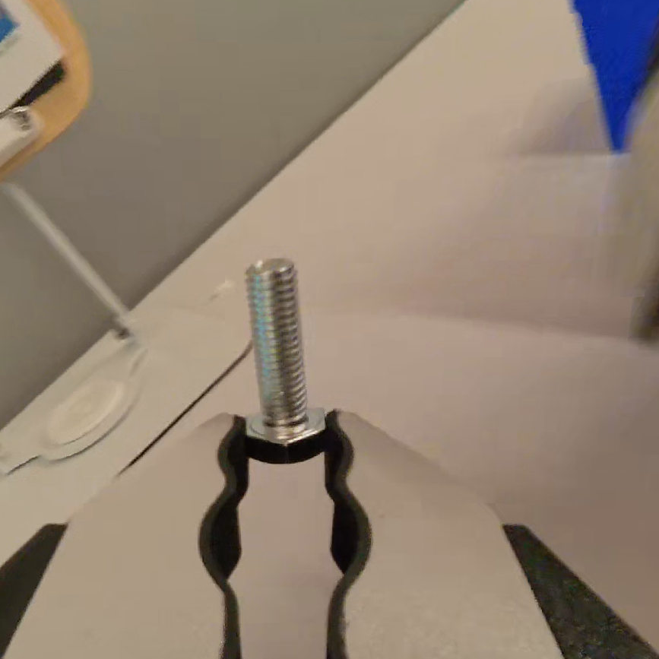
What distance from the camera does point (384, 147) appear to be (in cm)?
57.1

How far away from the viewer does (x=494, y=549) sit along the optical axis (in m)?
0.09

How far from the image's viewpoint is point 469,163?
467 millimetres

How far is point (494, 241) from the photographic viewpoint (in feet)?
1.20

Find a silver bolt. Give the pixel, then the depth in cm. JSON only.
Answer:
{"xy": [274, 346], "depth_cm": 11.4}

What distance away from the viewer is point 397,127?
59.2 cm
